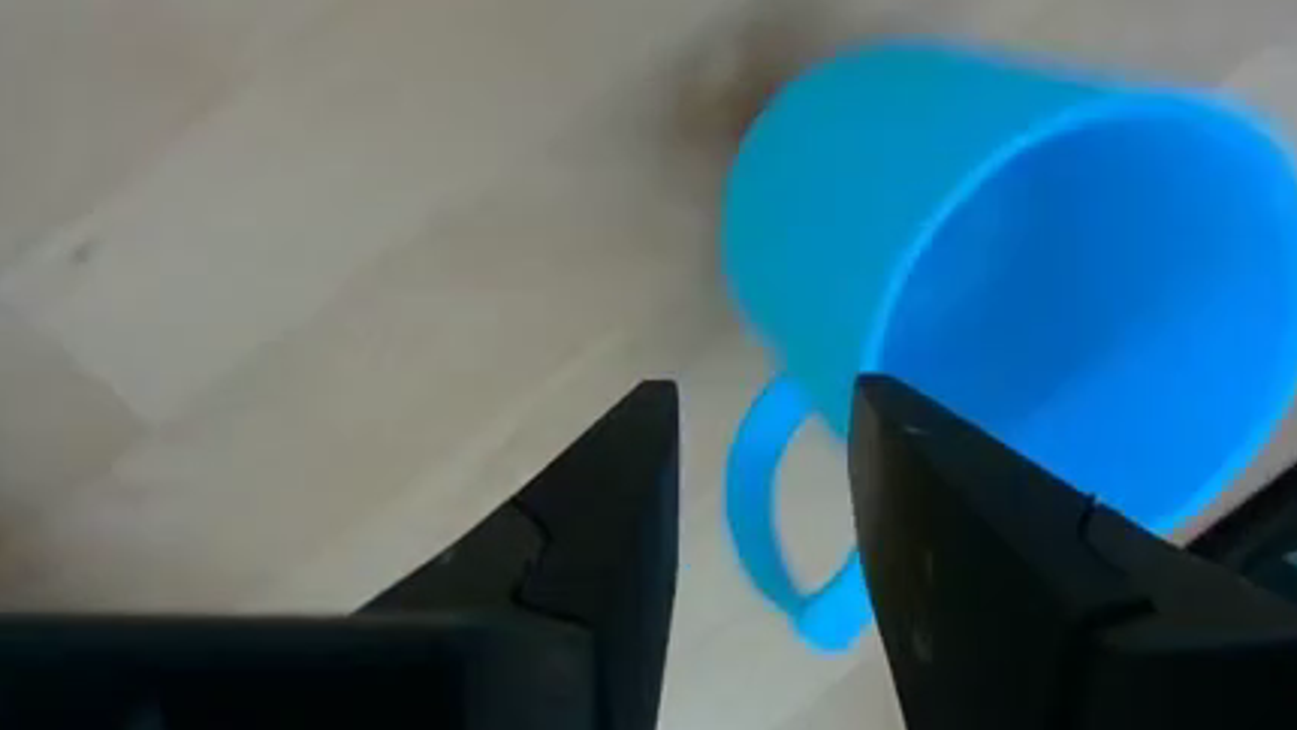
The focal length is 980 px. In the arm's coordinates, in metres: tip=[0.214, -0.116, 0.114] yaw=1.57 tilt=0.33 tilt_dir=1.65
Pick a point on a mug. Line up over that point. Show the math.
Mug: at (1039, 285)
Going straight down, the gripper lands at: (524, 170)
Gap right in the image ≈ 0.111 m
Gap up in the image ≈ -0.027 m
Image right, in the arm's axes = (cos(yaw), sin(yaw)) = (cos(1.57), sin(1.57)) = (0.001, 1.000)
Image up, in the arm's axes = (-sin(yaw), cos(yaw)) = (-1.000, 0.001)
Move = gap right · image right + gap up · image up = 0.111 · (0.001, 1.000) + (-0.027) · (-1.000, 0.001) = (0.027, 0.111) m
New position = tip + move = (0.214, -0.116) + (0.027, 0.111) = (0.241, -0.005) m
Length of the move = √(0.027² + 0.111²) = 0.114 m
Lined up already (within 0.02 m)? 0.114 ≥ 0.02, so no
